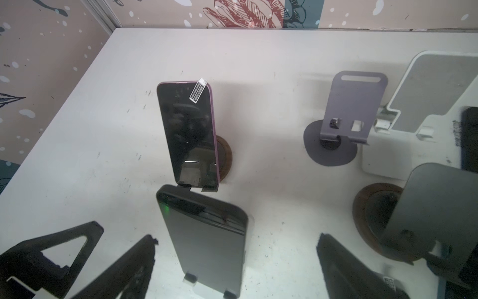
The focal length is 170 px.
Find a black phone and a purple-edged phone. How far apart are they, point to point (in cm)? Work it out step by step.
Black phone: pixel (204, 243), depth ≈ 14.2 cm
Purple-edged phone: pixel (187, 134), depth ≈ 22.9 cm
Difference in the image plane ≈ 10.1 cm
Depth difference = 22.9 - 14.2 = 8.7 cm
Distance = √(difference in the image plane² + depth difference²) = √(10.1² + 8.7²) = 13.3 cm
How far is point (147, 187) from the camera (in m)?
0.308
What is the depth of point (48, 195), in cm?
33.3
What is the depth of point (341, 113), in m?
0.223
